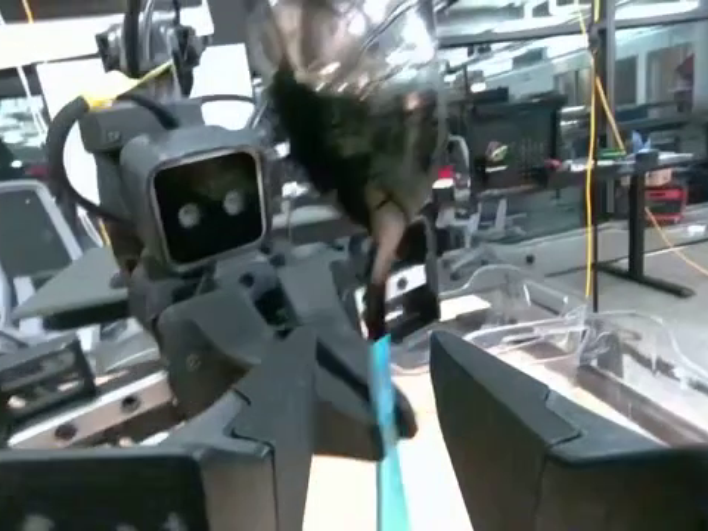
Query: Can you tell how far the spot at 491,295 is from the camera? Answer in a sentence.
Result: From where the picture was taken, the spot at 491,295 is about 706 millimetres away.
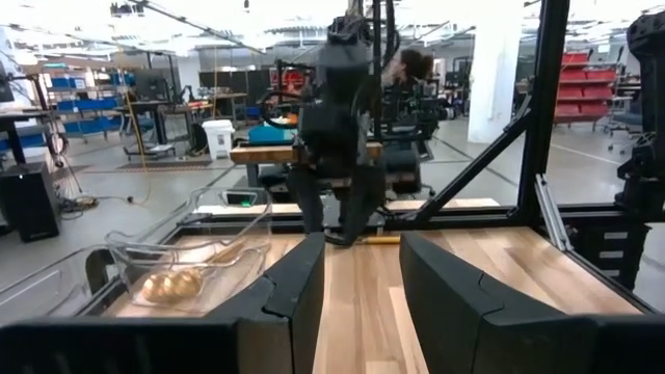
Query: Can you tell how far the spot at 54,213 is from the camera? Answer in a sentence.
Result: From where the picture was taken, the spot at 54,213 is about 2837 millimetres away.
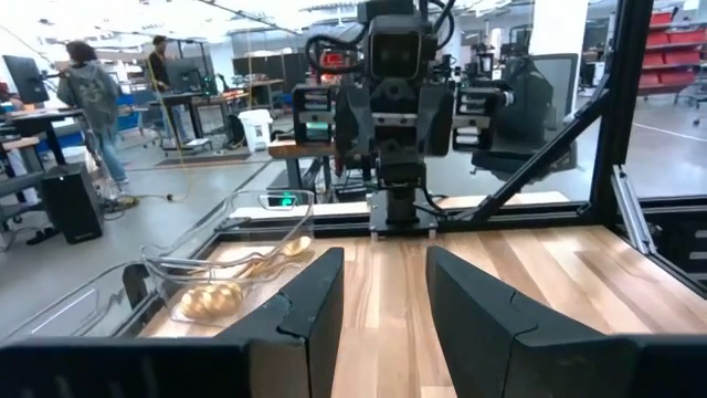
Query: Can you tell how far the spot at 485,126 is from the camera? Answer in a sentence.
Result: From where the picture was taken, the spot at 485,126 is about 323 millimetres away.
